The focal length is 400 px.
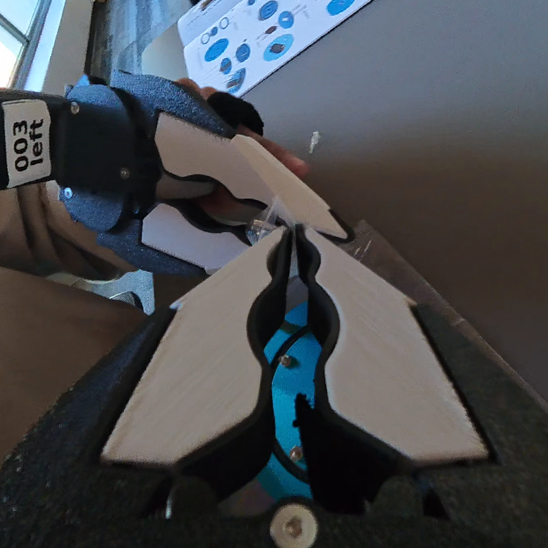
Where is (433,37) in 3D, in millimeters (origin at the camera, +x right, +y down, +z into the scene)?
(135, -199, 330)

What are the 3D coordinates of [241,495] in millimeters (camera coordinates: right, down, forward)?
(-18, 131, 244)

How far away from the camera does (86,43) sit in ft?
11.911

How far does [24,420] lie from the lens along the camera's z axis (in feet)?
0.993

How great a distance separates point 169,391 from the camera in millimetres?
76

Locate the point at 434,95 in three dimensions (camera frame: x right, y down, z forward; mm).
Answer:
(124, -137, 301)

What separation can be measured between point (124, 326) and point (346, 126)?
27.8 cm

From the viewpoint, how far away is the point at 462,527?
1.99 inches

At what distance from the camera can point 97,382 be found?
0.259ft

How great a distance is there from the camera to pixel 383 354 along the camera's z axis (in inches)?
3.20

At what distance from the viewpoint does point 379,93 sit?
13.21 inches

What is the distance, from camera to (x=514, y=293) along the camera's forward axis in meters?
0.209

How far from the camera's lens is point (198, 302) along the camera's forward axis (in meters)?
0.099
